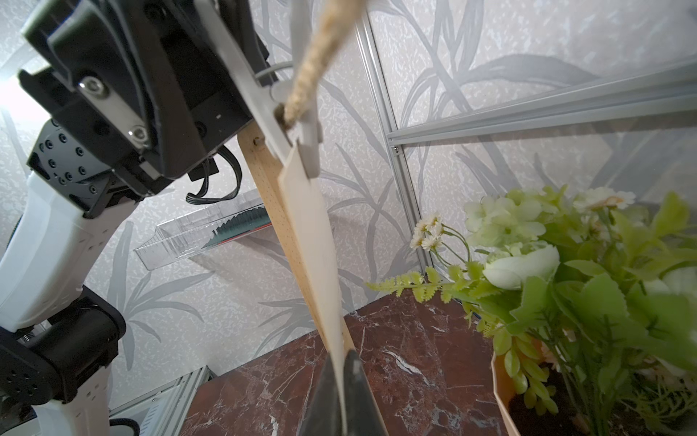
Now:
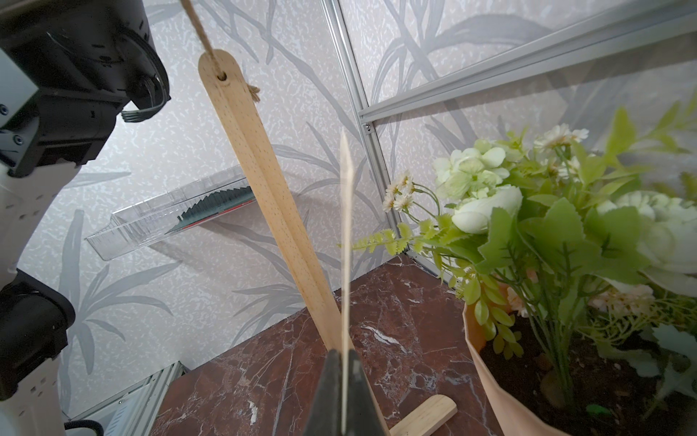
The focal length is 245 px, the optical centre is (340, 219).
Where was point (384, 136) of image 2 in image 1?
[412, 158]
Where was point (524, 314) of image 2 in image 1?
[559, 369]
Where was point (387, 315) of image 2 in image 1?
[410, 342]
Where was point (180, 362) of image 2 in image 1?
[207, 367]
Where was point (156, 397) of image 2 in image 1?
[185, 399]
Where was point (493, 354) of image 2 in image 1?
[524, 408]
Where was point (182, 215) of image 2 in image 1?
[217, 229]
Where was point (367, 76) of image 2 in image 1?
[397, 100]
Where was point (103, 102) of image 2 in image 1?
moved
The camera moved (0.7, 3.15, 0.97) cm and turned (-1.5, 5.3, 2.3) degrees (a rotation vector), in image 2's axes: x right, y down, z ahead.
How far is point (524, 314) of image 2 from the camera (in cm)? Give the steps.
In image 1: (559, 369)
Lens distortion: small, but non-square pixels can throw off triangulation
Depth ≈ 25.7 cm
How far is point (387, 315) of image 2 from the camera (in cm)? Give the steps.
In image 1: (410, 342)
Lens distortion: small, but non-square pixels can throw off triangulation
Depth ≈ 55.2 cm
